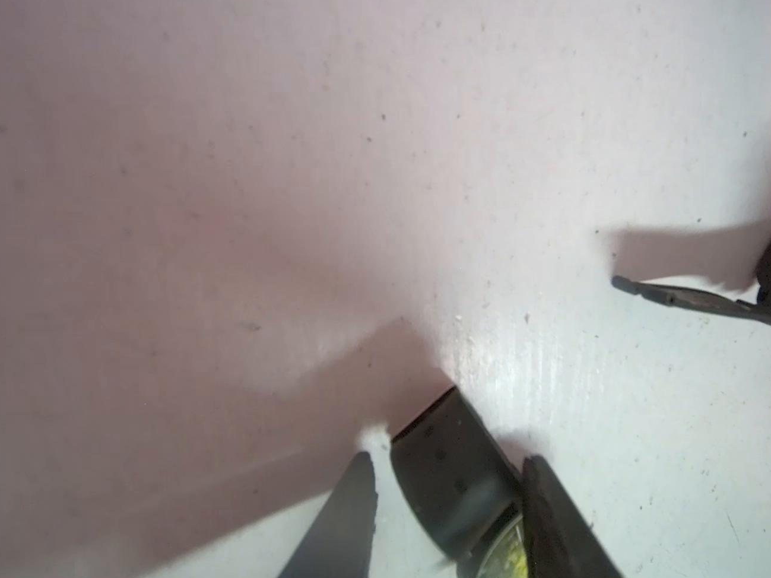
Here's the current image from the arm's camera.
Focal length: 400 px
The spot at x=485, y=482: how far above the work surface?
23mm
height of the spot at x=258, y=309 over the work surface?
0mm
